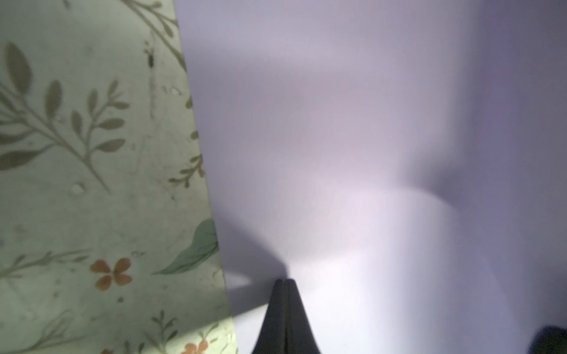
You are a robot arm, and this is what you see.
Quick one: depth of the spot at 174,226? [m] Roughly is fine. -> 0.08
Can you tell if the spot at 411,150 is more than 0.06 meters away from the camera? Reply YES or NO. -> YES
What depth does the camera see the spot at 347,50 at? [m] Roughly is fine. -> 0.08
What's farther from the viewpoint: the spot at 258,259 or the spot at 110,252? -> spot at 258,259
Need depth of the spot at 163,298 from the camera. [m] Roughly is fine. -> 0.08
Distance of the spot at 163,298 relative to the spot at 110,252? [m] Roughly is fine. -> 0.03
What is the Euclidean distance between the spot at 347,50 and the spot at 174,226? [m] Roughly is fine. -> 0.09
